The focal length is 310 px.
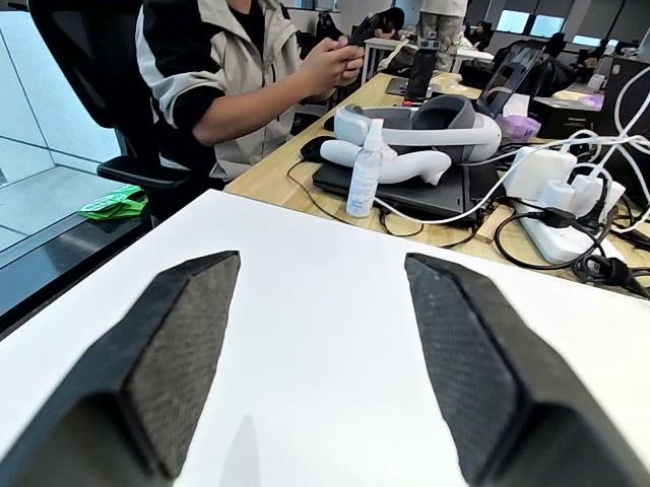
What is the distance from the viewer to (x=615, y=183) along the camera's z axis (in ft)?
1.465

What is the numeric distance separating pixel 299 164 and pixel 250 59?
30.0cm

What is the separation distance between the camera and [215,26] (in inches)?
25.50

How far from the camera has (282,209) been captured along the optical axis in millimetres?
482

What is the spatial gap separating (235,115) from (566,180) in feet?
1.983

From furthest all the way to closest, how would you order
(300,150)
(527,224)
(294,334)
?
1. (300,150)
2. (527,224)
3. (294,334)

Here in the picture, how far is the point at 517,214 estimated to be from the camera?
477 mm

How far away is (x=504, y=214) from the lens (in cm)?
52.0

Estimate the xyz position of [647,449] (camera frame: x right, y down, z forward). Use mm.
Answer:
(252, 154, 233)

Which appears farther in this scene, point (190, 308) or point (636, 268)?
point (636, 268)

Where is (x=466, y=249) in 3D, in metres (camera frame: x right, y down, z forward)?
(0.209, -0.005, 0.450)

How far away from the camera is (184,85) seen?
60.9 cm

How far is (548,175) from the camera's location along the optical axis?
46.8 centimetres

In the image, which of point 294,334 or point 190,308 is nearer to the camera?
point 190,308

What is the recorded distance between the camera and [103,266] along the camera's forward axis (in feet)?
1.126

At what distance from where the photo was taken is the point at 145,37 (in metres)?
0.617

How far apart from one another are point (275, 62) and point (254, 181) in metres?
0.423

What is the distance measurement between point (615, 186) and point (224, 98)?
696 mm

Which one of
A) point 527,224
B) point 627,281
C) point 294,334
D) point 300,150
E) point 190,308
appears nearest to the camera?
point 190,308

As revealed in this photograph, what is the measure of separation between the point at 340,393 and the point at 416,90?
1141 mm

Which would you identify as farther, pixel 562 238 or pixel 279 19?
pixel 279 19

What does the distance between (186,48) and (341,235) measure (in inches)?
20.68

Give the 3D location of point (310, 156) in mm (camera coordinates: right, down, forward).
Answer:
(-29, -207, 666)
